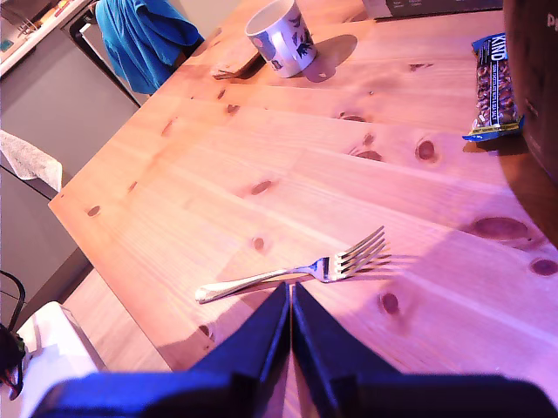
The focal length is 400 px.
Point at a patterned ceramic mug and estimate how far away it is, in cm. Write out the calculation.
Pixel: (281, 36)
Endpoints: (261, 54), (305, 24)
Size in the image = √((305 − 261)² + (54 − 24)²) = 53 px
Physical size ≈ 7.5 cm
Distance from the camera = focal length × physical size ÷ size in the image = 400 × 7.5 ÷ 53 = 56.6 cm
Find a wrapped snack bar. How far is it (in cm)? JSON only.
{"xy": [496, 87], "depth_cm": 36.0}
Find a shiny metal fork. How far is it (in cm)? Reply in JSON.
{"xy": [296, 271], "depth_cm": 36.7}
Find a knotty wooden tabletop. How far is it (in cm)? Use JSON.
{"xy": [219, 148], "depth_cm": 58.8}
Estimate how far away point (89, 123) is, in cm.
190.2
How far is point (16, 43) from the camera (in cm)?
166.5
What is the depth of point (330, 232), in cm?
37.7
